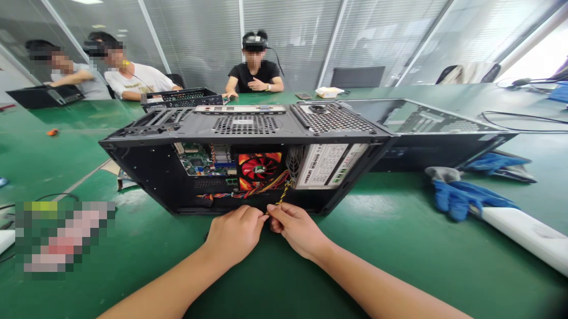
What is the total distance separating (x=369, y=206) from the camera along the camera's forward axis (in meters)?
0.44

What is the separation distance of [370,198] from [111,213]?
0.64 metres

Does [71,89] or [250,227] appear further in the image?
[71,89]

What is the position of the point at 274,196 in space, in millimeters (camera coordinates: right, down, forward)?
(-27, 125, 414)

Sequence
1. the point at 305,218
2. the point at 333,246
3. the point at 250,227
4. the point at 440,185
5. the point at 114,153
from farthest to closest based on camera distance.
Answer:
the point at 440,185 > the point at 305,218 > the point at 333,246 > the point at 250,227 > the point at 114,153

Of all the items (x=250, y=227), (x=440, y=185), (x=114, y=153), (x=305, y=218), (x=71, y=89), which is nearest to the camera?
(x=114, y=153)

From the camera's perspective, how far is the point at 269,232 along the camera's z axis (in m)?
0.32

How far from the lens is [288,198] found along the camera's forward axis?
43.7 centimetres

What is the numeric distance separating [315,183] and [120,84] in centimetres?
188.9

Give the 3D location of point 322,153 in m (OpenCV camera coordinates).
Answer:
(0.046, -0.010, 0.228)

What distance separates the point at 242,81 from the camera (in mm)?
1411

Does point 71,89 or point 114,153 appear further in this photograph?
point 71,89

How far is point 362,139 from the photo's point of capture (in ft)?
0.69

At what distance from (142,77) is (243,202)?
66.04 inches

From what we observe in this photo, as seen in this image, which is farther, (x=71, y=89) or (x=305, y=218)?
(x=71, y=89)

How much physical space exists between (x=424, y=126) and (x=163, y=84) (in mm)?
1784

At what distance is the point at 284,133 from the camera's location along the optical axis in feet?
0.66

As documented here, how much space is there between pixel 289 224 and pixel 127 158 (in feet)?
0.97

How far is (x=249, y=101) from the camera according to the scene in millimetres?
1250

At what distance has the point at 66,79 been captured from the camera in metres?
0.95

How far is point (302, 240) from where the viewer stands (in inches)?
10.58

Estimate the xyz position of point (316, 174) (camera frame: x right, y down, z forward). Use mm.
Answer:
(46, 31, 266)

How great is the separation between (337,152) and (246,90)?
156.6 cm
